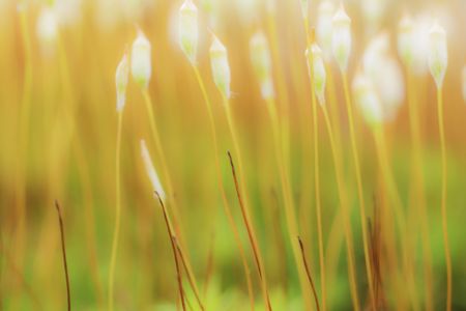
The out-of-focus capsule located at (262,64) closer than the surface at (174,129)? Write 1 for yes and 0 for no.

1

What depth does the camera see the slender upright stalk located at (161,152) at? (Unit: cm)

About 7.2 centimetres.

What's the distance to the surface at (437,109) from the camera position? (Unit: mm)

About 92 millimetres.

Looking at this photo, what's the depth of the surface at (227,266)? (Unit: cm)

About 8.7 centimetres.

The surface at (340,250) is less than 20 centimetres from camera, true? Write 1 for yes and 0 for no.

1

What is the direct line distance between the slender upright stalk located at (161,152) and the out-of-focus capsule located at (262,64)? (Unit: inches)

About 0.5 inches.

